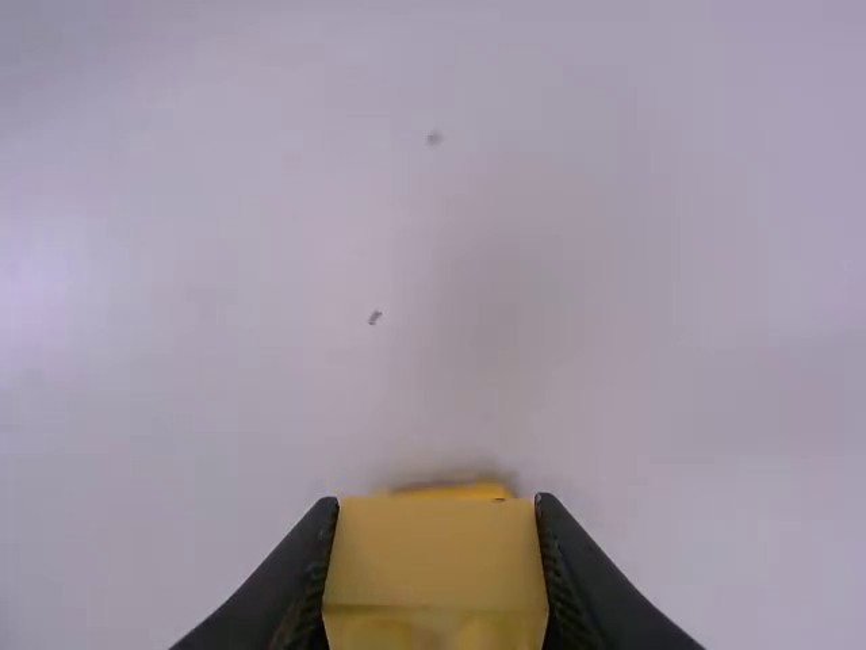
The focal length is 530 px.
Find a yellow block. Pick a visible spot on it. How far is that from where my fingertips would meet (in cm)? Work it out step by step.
Where the fingertips would meet: pixel (438, 526), depth ≈ 9.5 cm
Yellow block: pixel (428, 574), depth ≈ 7.9 cm
Forward = object depth - fingertip depth = 7.9 - 9.5 = -1.6 cm
Right of the fingertips ≈ -0.2 cm
Down from the fingertips ≈ 0.1 cm
Total distance = sqrt(forward^2 + right^2 + down^2) = sqrt((-1.6)^2 + (-0.2)^2 + 0.1^2) = 1.6 cm
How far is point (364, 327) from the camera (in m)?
0.19
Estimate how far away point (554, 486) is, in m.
0.20
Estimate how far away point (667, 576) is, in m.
0.20
